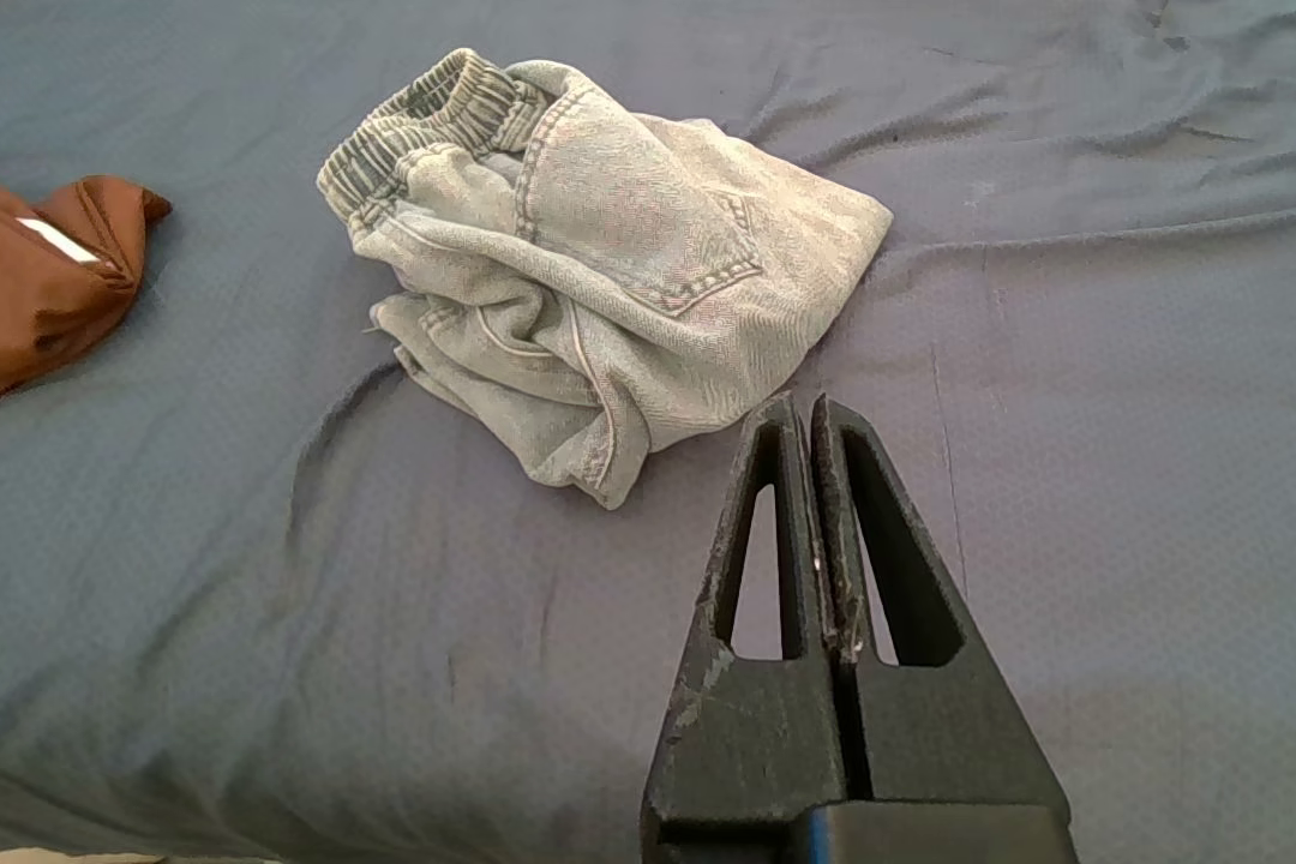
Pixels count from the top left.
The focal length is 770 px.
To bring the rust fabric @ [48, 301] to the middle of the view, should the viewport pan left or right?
left
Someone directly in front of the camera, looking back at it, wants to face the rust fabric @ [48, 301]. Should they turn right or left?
right
